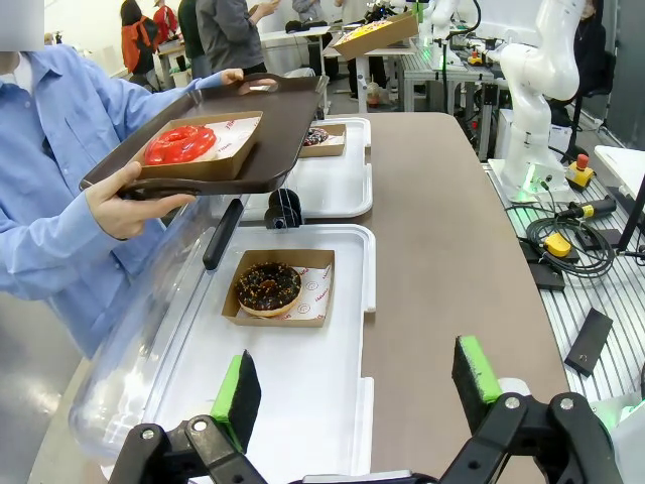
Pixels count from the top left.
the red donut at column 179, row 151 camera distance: 41 centimeters
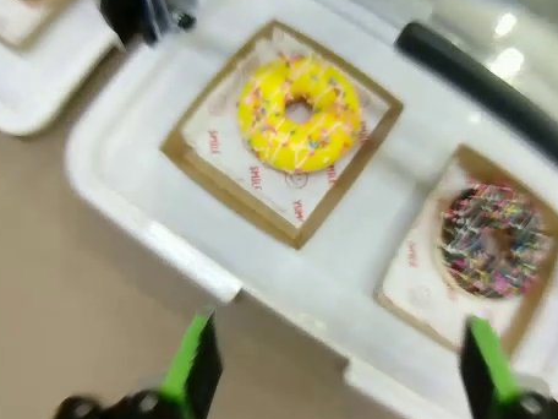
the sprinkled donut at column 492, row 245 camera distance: 33 centimeters
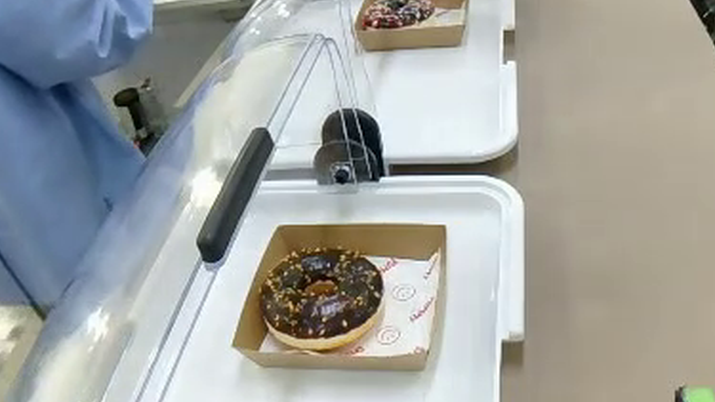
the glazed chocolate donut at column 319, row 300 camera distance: 50 centimeters
